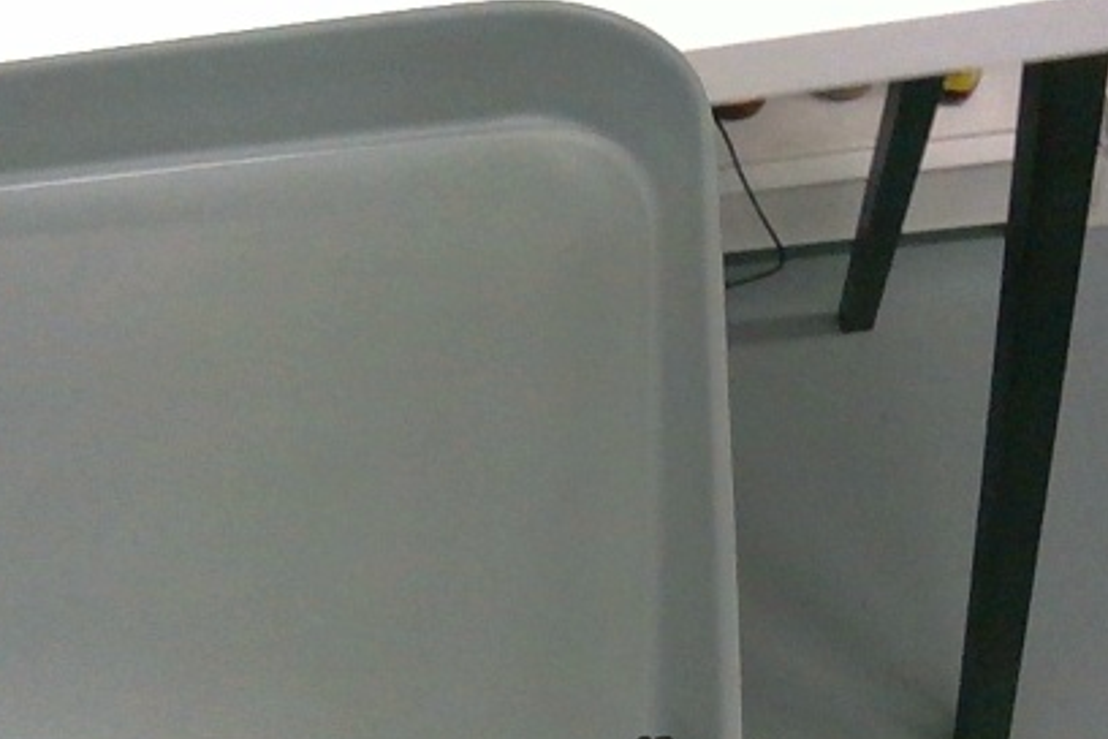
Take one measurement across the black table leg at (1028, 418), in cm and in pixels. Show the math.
Actual span: about 4.0 cm
Edge pixels: (989, 412), (1053, 422)
Span in pixels = sqrt((1053 - 989)^2 + (422 - 412)^2) = 65 px
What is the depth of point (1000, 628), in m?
0.820
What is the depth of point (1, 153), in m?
0.180
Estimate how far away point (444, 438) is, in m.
0.140
